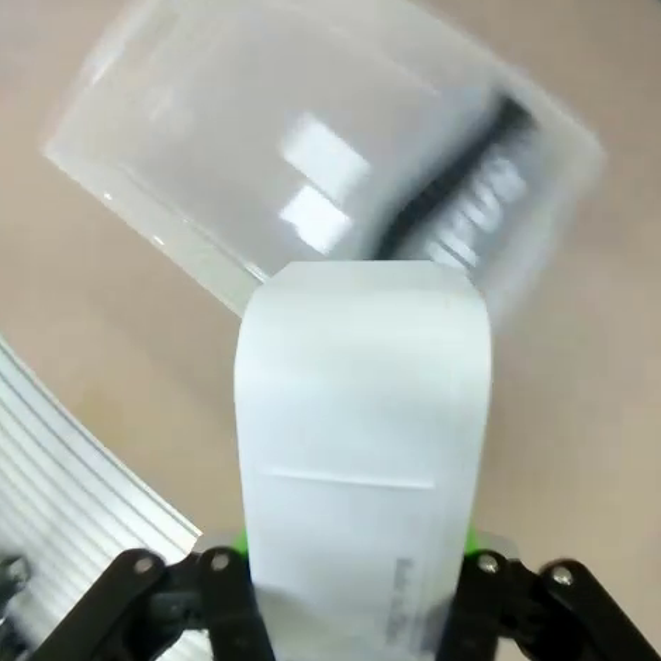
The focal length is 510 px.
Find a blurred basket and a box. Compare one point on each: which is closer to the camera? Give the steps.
Blurred basket: pixel (148, 153), depth ≈ 35.6 cm
Box: pixel (364, 435), depth ≈ 8.8 cm
Compare the depths: 8.8 < 35.6
Closer to the camera: box
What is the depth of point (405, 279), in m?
0.10
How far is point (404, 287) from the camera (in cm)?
9.2
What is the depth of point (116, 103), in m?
0.35
